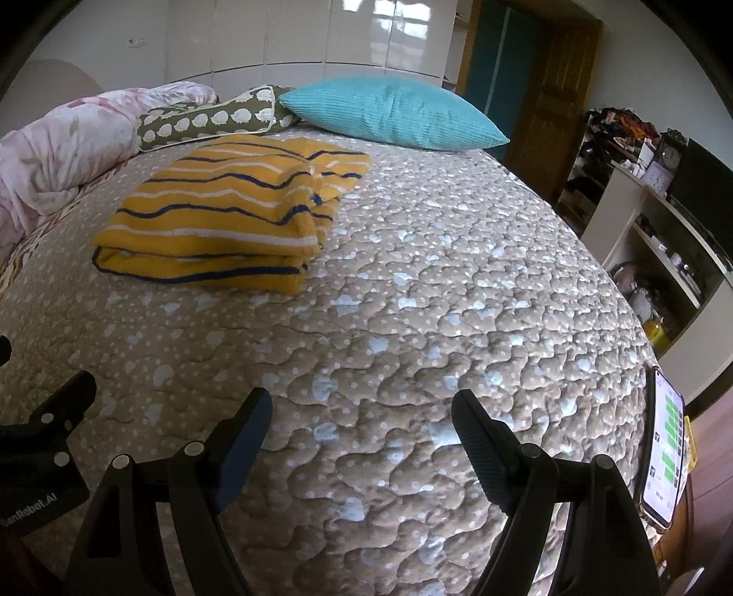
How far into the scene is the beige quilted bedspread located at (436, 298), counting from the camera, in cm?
19.5 centimeters
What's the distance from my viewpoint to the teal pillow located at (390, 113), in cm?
41.0 centimeters
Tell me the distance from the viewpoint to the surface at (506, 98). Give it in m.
2.104 meters
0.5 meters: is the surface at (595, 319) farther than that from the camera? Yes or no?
no
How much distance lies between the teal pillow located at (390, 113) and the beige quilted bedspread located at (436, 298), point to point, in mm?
413 millimeters
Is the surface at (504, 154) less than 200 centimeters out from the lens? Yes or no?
no
